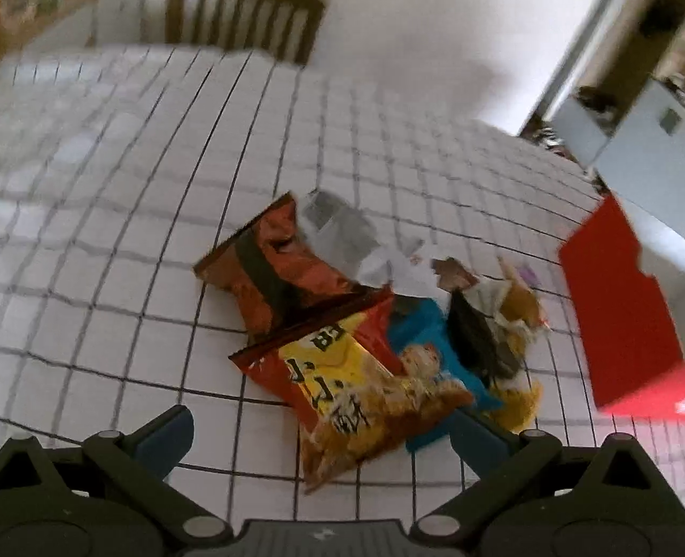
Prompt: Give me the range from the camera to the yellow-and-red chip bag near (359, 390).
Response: Roughly 7.2 inches.

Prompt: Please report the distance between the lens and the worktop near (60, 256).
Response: Roughly 9.6 inches.

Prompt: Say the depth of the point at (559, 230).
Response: Roughly 18.0 inches.

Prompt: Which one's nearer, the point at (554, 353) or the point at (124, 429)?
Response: The point at (124, 429).

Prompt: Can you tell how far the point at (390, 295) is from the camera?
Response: Roughly 8.1 inches.

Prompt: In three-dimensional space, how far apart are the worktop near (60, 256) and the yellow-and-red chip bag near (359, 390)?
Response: Roughly 9.3 inches.

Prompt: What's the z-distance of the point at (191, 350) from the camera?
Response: Roughly 9.4 inches.

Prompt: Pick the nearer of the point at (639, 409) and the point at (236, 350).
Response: The point at (236, 350).

